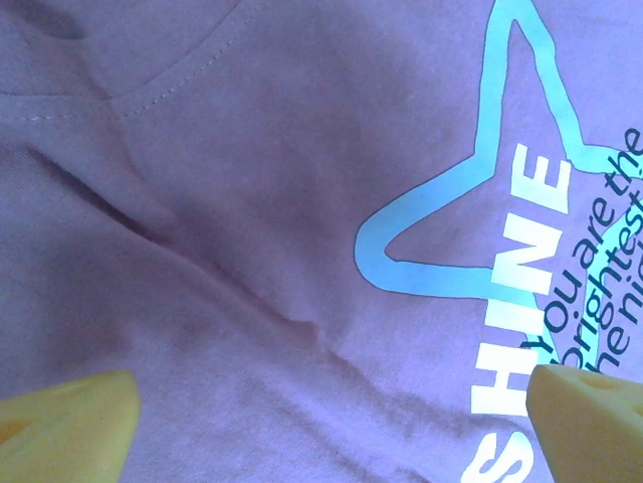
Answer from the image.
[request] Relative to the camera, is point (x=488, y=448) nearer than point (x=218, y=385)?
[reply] no
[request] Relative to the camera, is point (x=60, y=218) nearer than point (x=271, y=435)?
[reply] yes
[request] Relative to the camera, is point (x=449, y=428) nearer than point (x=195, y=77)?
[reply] no
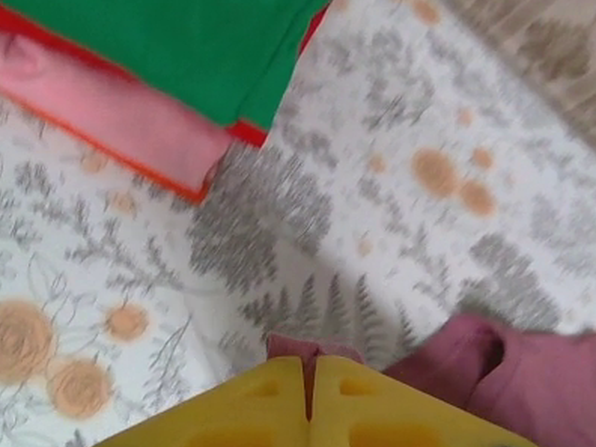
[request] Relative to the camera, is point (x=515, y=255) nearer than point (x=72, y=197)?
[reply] no
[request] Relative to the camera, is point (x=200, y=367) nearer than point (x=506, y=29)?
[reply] yes
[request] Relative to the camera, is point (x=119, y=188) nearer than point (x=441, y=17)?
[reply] yes
